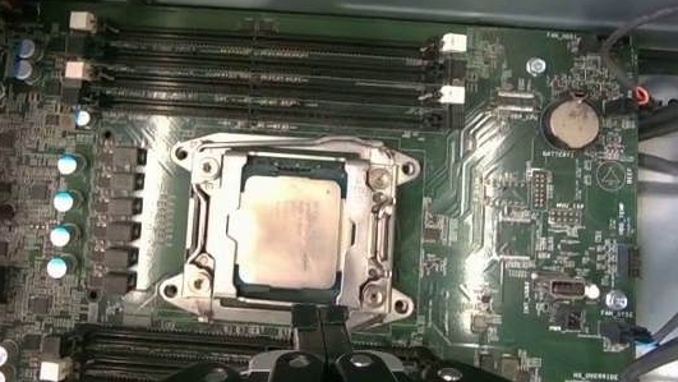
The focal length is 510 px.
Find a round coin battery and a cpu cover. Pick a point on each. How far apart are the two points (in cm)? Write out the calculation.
Round coin battery: at (571, 124), depth ≈ 20.5 cm
Cpu cover: at (379, 228), depth ≈ 20.1 cm
Offset across the image ≈ 8.9 cm
Depth offset = 20.5 - 20.1 = 0.4 cm
Total distance = sqrt(offset across the image^2 + depth offset^2) = sqrt(8.9^2 + 0.4^2) = 8.9 cm
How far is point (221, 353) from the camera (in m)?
0.198
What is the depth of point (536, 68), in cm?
21.1
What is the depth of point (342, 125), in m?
0.210
